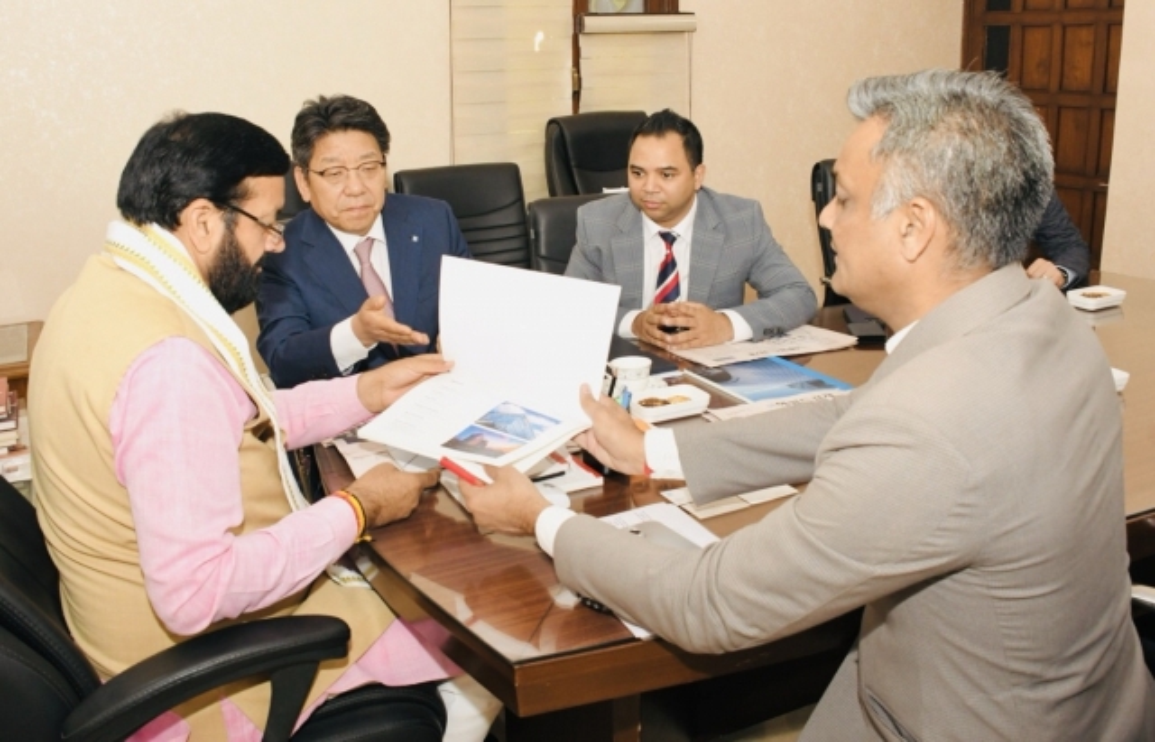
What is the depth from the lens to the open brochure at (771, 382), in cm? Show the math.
Opposite edges: (691, 372), (851, 387)
Physical span parallel to the image plane ≈ 33.7 cm
Span in the image = sqrt((851 - 691)^2 + (387 - 372)^2) = 161 px
Focal length ≈ 1110 px
Distance from the camera = focal length * physical span / span in the image = 1110 * 33.7 / 161 = 232.3 cm
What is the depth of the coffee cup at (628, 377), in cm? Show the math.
Opposite edges: (617, 357), (617, 399)
Physical span parallel to the image plane ≈ 8.4 cm
Span in the image = 399 - 357 = 42 px
Distance from the camera = focal length * physical span / span in the image = 1110 * 8.4 / 42 = 222.0 cm
